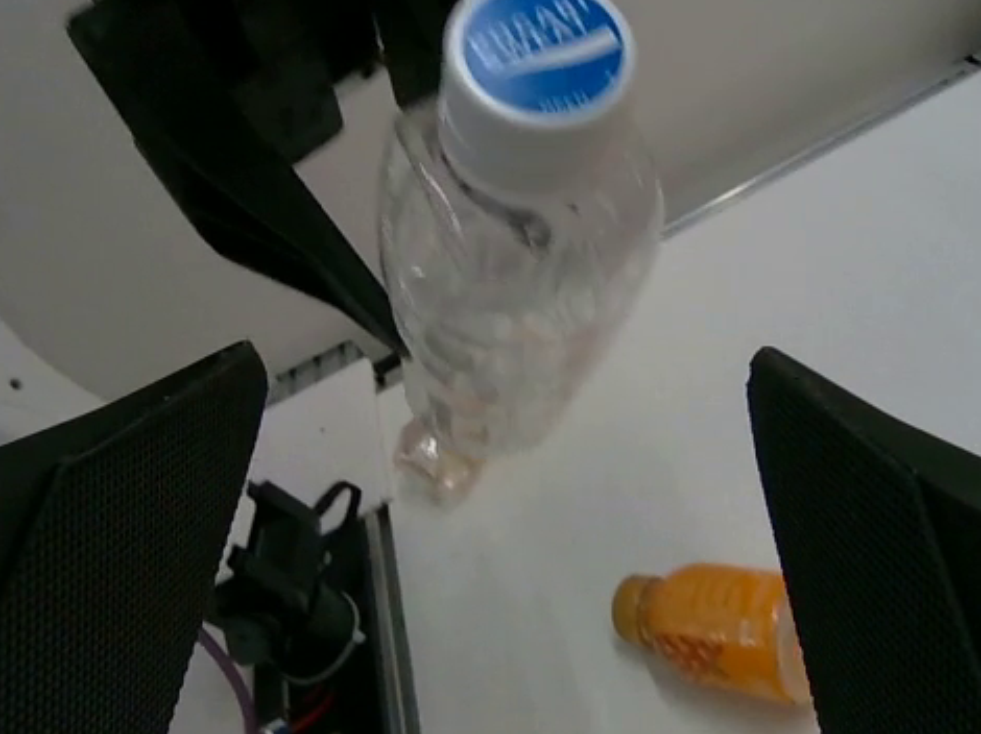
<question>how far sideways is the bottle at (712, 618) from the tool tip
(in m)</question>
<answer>0.096 m right</answer>
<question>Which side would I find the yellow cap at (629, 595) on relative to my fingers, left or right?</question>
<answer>Right</answer>
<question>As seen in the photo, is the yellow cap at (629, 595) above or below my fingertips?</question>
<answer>Below</answer>
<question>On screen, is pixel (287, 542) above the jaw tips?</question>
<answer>No</answer>
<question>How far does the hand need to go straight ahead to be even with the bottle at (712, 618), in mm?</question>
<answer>48 mm</answer>
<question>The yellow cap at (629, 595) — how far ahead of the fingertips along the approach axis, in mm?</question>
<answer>76 mm</answer>
